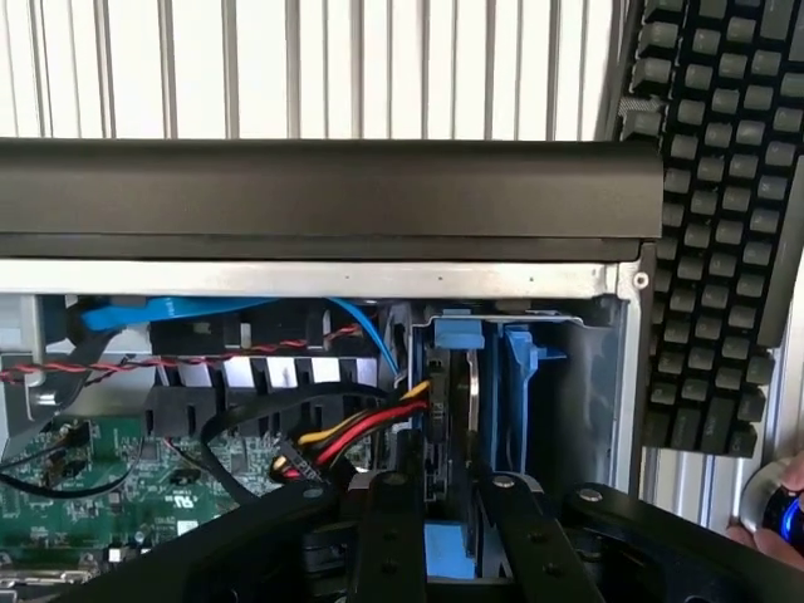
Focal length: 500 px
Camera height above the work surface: 32.7 centimeters
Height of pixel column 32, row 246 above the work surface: 17.4 centimeters
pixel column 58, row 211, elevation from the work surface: 17.5 centimeters
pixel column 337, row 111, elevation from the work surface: 0.0 centimeters
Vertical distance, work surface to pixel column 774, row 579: 25.9 centimeters
